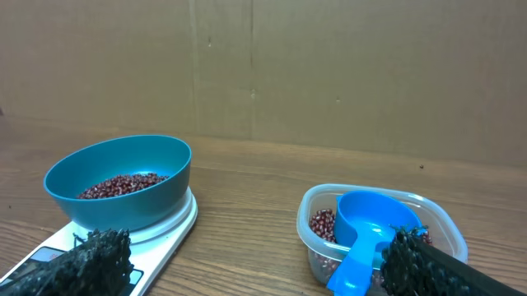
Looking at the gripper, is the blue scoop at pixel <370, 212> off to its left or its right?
right
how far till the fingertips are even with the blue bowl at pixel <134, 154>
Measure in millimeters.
301 mm
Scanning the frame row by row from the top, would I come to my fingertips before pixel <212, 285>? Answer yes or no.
yes
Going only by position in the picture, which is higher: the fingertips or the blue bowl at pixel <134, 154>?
the blue bowl at pixel <134, 154>
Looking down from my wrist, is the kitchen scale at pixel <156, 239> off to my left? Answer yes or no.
yes
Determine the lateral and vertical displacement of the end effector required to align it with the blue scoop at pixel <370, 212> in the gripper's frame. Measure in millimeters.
right 133 mm, down 138 mm
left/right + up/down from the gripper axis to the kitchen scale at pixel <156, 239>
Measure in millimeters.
left 126 mm, down 163 mm
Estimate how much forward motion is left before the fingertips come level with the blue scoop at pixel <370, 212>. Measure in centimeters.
19 cm
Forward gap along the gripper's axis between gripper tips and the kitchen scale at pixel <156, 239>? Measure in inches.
7 in
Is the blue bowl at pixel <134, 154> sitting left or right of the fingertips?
left
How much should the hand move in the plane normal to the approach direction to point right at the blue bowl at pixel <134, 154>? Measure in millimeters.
left 200 mm, down 113 mm
